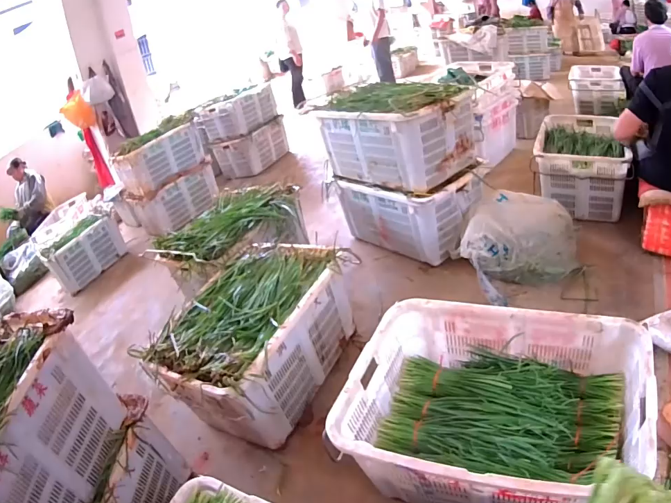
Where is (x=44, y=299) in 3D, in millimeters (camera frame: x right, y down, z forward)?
(-2440, 353, 2909)

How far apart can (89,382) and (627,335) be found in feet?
4.465

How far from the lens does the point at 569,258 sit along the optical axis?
156.8 centimetres

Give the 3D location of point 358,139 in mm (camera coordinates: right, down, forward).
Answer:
(91, -474, 1765)

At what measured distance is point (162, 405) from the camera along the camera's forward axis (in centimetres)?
155.7

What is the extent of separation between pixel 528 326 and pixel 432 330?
0.275m

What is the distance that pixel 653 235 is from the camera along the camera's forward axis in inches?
58.43

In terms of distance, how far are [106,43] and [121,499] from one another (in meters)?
4.343

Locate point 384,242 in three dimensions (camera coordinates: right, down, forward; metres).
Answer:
(0.230, -0.042, 2.009)

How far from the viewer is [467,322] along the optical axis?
1078 millimetres

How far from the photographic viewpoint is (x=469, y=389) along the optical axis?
1.016 metres

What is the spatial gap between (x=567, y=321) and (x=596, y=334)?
0.091 meters

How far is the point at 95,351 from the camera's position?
209.1 centimetres

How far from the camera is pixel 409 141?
1.536 m

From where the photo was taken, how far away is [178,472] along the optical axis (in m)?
1.152

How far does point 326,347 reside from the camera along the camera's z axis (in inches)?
56.39
